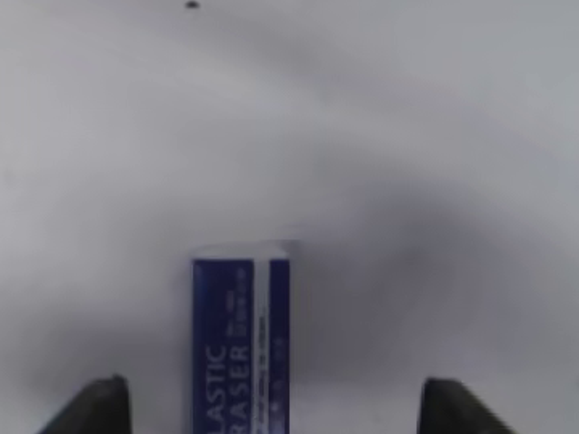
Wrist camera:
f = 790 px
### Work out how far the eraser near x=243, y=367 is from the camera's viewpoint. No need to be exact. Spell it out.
Fifteen centimetres.

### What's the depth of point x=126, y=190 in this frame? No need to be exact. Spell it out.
Sixteen centimetres.

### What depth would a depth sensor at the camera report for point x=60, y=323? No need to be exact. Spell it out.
Sixteen centimetres.

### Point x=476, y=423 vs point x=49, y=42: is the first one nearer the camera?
Yes.

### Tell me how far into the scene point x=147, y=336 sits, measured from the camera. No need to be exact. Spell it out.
Sixteen centimetres.

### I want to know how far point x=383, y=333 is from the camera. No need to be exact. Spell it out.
Seventeen centimetres.

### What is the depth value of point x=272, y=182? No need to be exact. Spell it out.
Sixteen centimetres.

